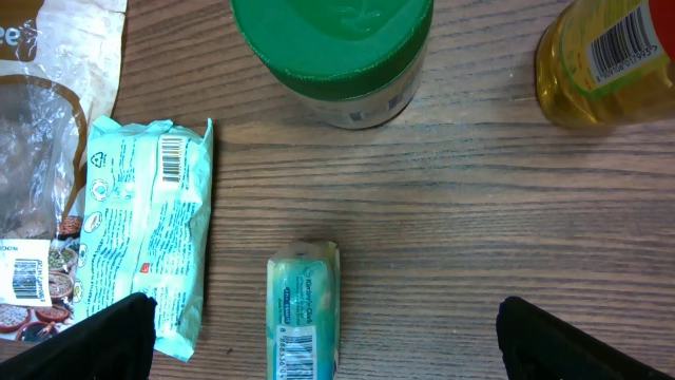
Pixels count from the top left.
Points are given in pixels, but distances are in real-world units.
Query: Estimate the distance that separates pixel <198, 228> and pixel <612, 284>.
Result: A straight line from pixel <198, 228> to pixel <612, 284> would be 21.2 cm long.
Query: What depth does the camera see pixel <347, 263> at?
Result: The camera sees pixel <347, 263> at a depth of 18.7 cm.
Query: From the camera, how far is pixel <457, 60>?
Result: The depth of pixel <457, 60> is 17.9 cm.
